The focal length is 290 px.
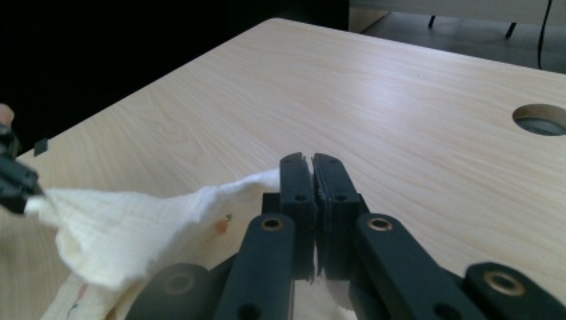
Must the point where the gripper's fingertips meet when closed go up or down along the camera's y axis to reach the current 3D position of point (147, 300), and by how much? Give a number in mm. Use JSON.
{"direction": "down", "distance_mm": 17}

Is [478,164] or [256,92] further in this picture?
[256,92]

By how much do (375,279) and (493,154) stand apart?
0.274 meters

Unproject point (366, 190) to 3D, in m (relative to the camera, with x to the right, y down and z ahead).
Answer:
(0.080, 0.028, 0.272)

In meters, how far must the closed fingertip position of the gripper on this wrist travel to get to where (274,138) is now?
0.249

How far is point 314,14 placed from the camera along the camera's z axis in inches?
47.28

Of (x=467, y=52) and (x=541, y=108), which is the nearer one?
(x=541, y=108)

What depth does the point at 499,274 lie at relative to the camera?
55mm

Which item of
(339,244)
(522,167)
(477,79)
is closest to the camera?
(339,244)

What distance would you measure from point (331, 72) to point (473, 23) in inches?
71.57

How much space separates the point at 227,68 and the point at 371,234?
51.3 centimetres

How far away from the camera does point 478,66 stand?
1.187ft

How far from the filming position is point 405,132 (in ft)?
1.022

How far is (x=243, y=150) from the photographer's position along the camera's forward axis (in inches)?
14.00

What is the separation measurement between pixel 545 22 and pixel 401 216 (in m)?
1.441

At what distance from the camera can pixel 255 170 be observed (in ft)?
1.068

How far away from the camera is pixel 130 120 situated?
47.9 centimetres

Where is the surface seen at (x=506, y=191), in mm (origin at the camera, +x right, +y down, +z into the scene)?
(186, 25, 238)

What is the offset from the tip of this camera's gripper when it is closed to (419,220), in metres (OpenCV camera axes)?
(0.105, 0.041, 0.126)

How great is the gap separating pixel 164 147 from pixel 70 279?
18.6 centimetres

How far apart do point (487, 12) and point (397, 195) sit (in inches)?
56.73

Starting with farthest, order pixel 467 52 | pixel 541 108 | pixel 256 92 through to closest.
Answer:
pixel 467 52 → pixel 256 92 → pixel 541 108

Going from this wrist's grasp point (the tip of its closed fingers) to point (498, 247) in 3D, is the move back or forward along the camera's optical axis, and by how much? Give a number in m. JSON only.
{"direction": "forward", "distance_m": 0.098}

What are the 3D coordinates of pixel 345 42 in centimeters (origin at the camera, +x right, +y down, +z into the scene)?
(10.9, -20.4, 49.6)

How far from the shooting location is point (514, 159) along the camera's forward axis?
257 mm

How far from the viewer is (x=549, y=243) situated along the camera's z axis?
204mm

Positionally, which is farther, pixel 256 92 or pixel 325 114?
pixel 256 92
